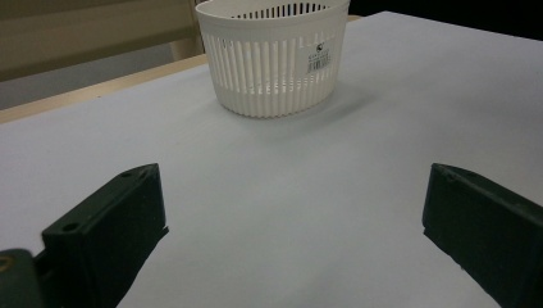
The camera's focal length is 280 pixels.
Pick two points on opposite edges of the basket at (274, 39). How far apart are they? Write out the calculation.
True span ≈ 13.5 cm
Edge pixels: (209, 59), (338, 59)
Span in pixels = 338 − 209 = 129 px
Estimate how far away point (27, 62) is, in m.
1.316
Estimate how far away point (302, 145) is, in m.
0.271
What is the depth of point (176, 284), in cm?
17.0
